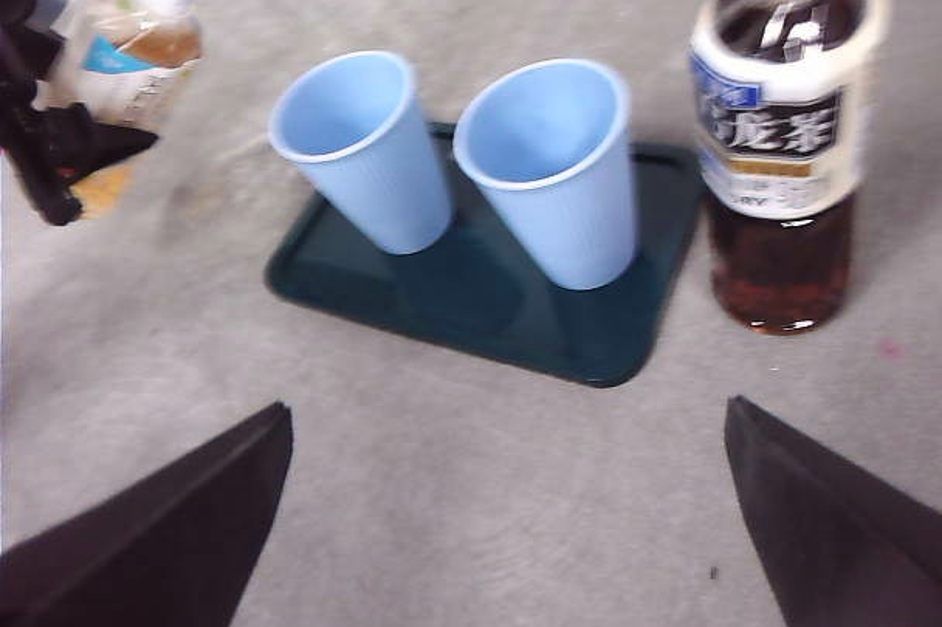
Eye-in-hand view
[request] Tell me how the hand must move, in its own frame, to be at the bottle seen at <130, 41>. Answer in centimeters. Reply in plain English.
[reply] In the end effector's own frame, reaching the bottle seen at <130, 41> takes a move of 20 cm left, 4 cm up and 29 cm forward.
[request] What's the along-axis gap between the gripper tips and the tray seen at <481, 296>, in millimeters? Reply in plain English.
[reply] Along the tool axis, the tray seen at <481, 296> sits beyond the tool tip by 273 mm.
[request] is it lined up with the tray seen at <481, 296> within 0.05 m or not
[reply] no
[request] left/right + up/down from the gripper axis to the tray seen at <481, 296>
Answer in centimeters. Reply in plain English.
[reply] The alignment correction needed for the tray seen at <481, 296> in the end effector's frame is 2 cm left and 10 cm down.
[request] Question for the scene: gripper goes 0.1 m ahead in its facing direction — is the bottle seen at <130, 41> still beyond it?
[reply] yes
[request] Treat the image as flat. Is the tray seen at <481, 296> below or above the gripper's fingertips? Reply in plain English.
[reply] In the image, the tray seen at <481, 296> is above the gripper's fingertips.
